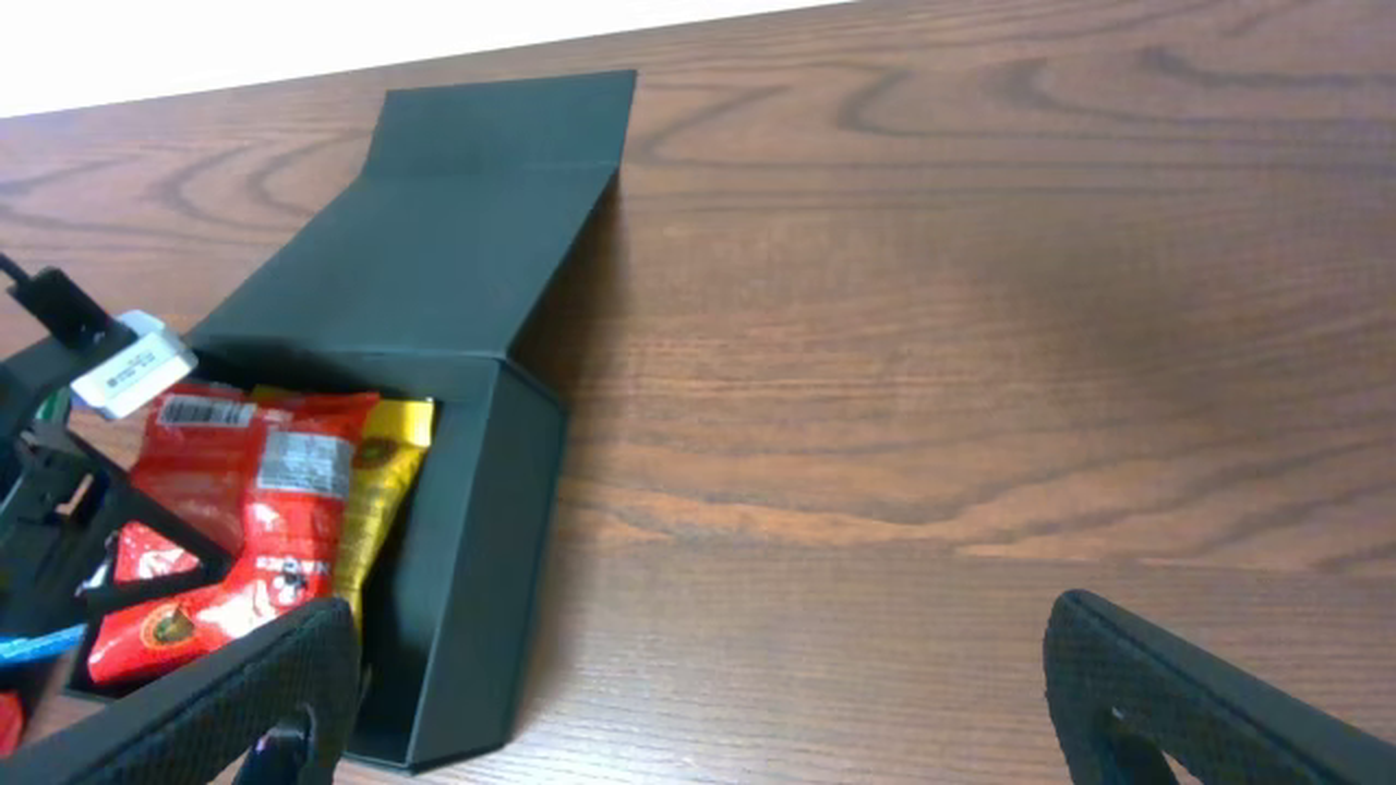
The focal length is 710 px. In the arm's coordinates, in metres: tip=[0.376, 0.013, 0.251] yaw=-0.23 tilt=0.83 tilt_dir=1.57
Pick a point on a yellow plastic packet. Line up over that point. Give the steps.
Yellow plastic packet: at (395, 443)
Spot straight below the gripper: (830, 661)
Error right in the picture ~ -0.235 m
Error up in the picture ~ 0.115 m
Picture right, in the arm's axes = (cos(yaw), sin(yaw)) = (cos(-0.23), sin(-0.23)) = (0.974, -0.228)
Picture up, in the arm's axes = (-sin(yaw), cos(yaw)) = (0.228, 0.974)
Move = error right * picture right + error up * picture up = -0.235 * (0.974, -0.228) + 0.115 * (0.228, 0.974) = (-0.203, 0.166) m
Target = tip + move = (0.376, 0.013) + (-0.203, 0.166) = (0.173, 0.179) m
Distance to move = sqrt((-0.203)**2 + 0.166**2) = 0.262 m
Lined up already (within 0.02 m)? 0.262 >= 0.02, so no
